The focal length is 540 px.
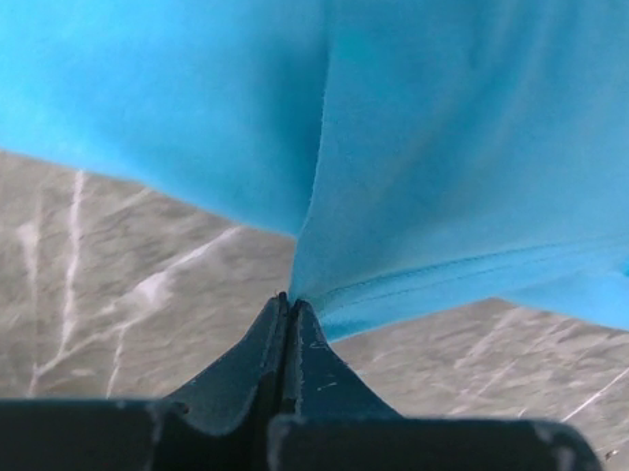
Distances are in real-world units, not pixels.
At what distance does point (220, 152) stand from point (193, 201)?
0.060 feet

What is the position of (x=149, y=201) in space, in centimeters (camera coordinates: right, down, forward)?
(-5.1, -1.0, 16.5)

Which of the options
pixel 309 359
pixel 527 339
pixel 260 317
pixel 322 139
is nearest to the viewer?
pixel 309 359

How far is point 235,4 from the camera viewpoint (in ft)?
0.421

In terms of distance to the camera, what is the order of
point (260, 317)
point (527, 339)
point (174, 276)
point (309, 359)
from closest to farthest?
point (309, 359), point (260, 317), point (174, 276), point (527, 339)

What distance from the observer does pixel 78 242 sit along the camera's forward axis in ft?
0.558

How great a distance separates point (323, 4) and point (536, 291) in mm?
141

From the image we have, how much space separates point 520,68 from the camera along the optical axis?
0.148m

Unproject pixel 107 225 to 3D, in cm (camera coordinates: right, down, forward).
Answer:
(-6.5, -0.3, 16.8)

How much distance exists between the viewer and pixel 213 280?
0.191 m

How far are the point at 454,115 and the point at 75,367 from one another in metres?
0.170

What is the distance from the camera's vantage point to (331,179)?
154mm

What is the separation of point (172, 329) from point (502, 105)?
0.460 feet

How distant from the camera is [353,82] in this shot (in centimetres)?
14.6

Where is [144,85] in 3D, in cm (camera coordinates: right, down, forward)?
(-4.3, -3.8, 13.6)

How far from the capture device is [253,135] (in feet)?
0.498

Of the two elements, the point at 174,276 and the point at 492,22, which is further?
the point at 174,276

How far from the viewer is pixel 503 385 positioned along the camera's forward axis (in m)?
0.276

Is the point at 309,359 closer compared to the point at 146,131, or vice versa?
the point at 309,359

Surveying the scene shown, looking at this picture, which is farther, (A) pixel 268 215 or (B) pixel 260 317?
(A) pixel 268 215

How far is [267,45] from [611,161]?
11.3 centimetres

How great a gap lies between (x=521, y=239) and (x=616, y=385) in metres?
0.179

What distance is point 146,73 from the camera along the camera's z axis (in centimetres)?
13.4
